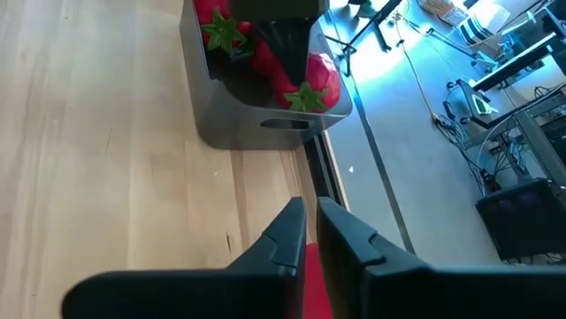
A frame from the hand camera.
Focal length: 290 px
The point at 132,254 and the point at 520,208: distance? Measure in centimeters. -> 264
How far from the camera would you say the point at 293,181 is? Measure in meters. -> 0.31
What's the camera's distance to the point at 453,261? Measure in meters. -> 1.83
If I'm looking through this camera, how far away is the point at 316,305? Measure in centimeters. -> 19
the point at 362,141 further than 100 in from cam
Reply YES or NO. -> NO
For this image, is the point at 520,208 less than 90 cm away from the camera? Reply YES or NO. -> NO
